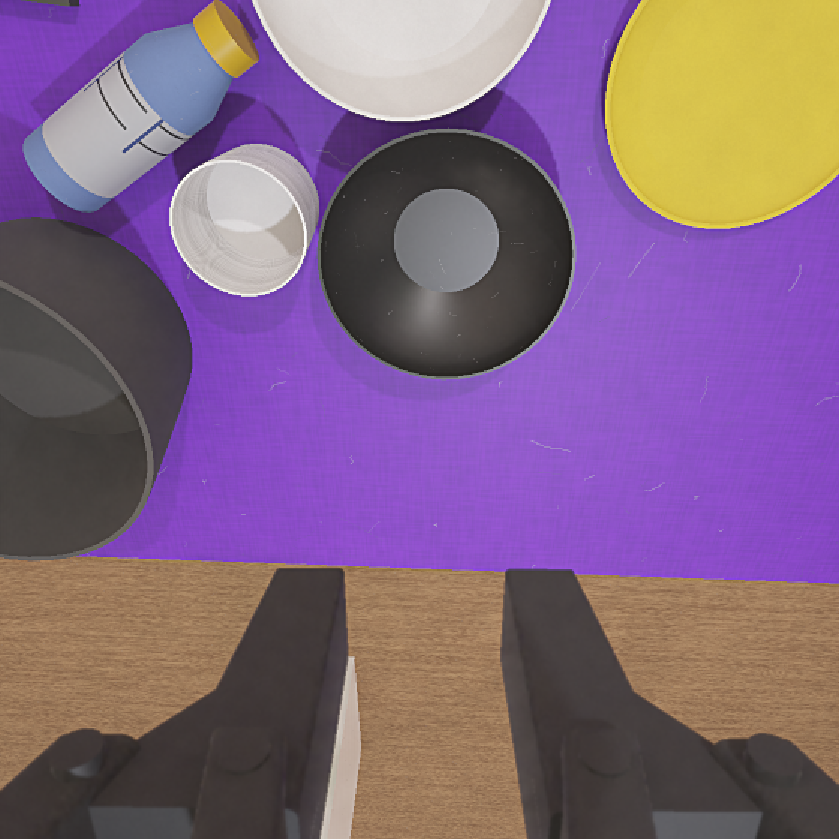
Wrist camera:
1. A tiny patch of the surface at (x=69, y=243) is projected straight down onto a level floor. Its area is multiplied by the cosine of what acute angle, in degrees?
81°
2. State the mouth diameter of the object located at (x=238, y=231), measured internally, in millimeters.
67 millimetres
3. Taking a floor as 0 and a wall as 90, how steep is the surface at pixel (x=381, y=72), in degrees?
39°
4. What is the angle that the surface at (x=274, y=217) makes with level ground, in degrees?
0°
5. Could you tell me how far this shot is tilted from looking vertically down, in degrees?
33°
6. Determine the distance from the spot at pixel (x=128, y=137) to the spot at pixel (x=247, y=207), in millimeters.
72 millimetres
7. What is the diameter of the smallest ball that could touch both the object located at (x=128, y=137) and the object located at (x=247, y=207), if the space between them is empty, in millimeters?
14 millimetres
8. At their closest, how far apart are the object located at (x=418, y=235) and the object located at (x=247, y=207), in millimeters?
5 millimetres
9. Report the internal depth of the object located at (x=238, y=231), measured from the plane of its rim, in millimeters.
48 millimetres
